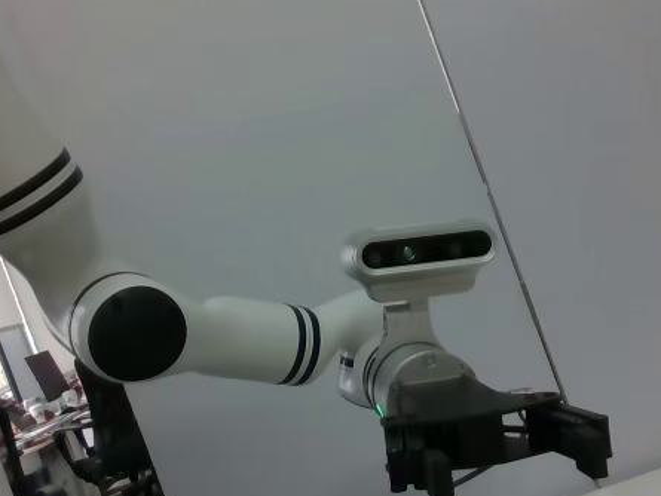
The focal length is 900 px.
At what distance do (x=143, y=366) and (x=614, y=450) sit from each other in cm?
51.9

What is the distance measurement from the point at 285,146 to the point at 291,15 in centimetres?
12.8

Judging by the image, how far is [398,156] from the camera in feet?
2.899

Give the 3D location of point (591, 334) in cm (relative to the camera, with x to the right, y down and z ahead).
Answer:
(25.5, 8.5, 87.3)

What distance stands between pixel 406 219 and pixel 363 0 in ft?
0.712

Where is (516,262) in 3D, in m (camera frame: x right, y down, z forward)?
(0.182, 0.014, 0.878)

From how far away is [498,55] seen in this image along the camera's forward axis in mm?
874

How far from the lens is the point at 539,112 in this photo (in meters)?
0.872

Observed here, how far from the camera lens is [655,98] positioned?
86.4 centimetres

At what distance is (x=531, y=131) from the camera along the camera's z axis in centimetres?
87.3

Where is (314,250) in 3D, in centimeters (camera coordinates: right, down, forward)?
(-1.6, 0.2, 89.3)

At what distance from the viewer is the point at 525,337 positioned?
2.881ft

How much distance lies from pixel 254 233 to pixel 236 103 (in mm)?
131

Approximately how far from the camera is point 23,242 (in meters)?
0.546

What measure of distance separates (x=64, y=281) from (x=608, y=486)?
0.568m

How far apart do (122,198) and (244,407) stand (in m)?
0.242

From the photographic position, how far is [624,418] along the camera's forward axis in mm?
871

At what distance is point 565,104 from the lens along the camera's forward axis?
34.27 inches

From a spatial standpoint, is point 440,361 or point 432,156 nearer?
point 440,361

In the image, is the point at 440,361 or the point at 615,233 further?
the point at 615,233

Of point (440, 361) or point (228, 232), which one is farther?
point (228, 232)
